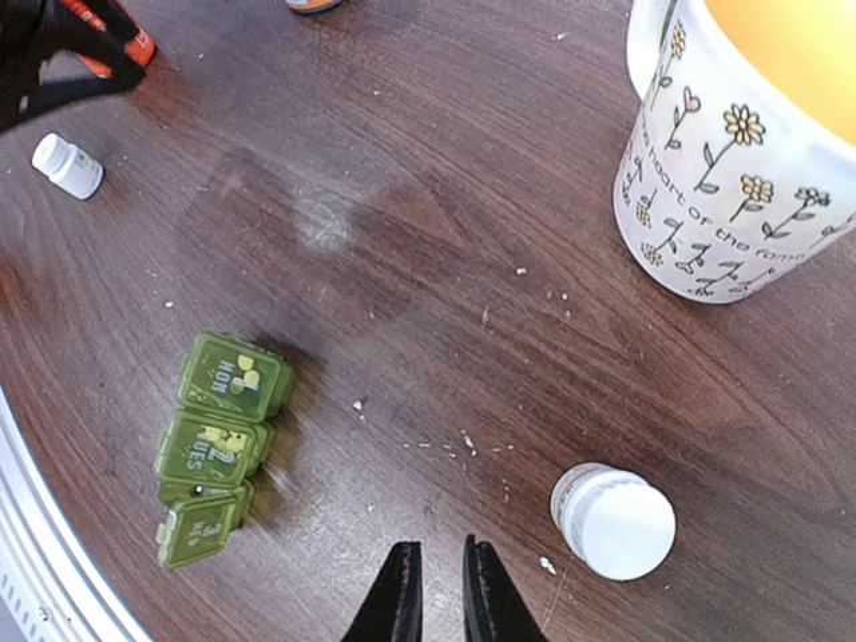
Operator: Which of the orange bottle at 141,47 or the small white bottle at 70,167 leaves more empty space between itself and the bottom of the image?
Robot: the orange bottle
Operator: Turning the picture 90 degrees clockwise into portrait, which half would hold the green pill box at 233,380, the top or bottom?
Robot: top
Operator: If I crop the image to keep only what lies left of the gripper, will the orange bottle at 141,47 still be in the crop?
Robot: yes
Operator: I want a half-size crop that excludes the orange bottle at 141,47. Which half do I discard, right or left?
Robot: left
